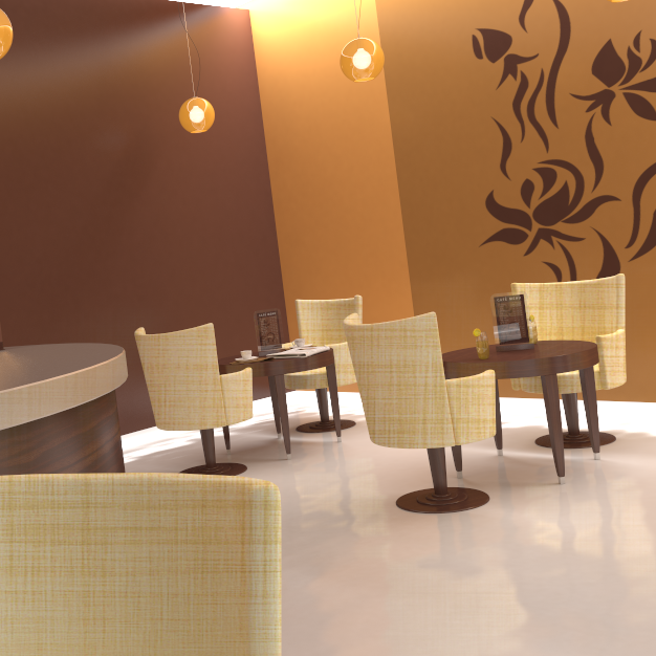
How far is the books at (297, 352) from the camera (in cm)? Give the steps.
Edges: (267, 355), (329, 350)
Real span: about 44.1 cm
Span in the image = sqrt((329 - 267)^2 + (355 - 350)^2) = 62 px
Focal length: about 930 px
Depth = focal length * real span / span in the image = 930 * 44.1 / 62 = 661.5 cm
